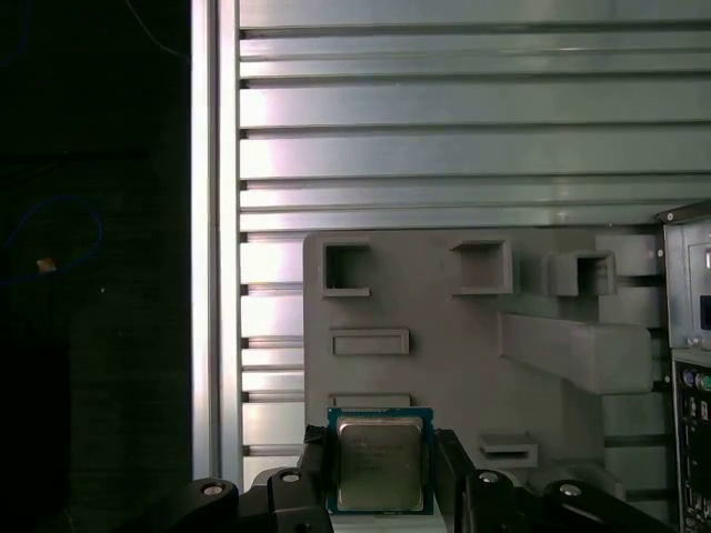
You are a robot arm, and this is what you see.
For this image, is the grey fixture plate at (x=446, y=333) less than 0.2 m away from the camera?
No.
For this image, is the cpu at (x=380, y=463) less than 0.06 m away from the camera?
No.
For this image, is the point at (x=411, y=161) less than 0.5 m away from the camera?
Yes.
